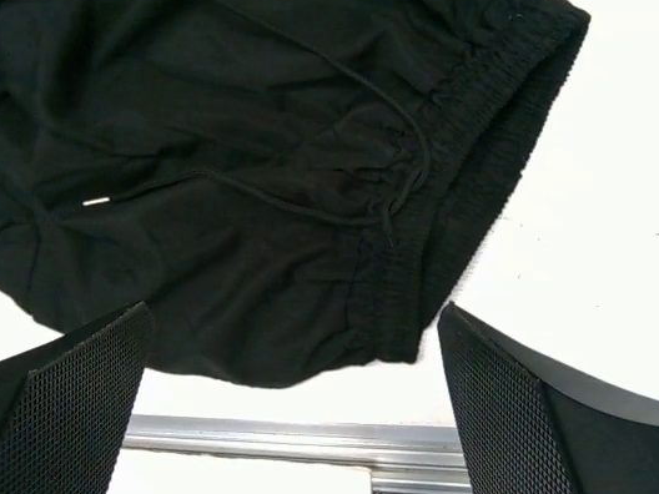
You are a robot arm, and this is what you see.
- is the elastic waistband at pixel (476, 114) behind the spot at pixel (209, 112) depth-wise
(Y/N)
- N
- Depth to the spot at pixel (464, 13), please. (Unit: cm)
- approximately 25.8 centimeters
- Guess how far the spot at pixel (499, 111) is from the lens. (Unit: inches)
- approximately 9.8 inches
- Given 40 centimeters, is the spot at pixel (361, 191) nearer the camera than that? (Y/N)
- Y
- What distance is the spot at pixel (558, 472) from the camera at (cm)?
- approximately 7.9 centimeters
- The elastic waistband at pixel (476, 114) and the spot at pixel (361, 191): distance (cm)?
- approximately 7.8 centimeters
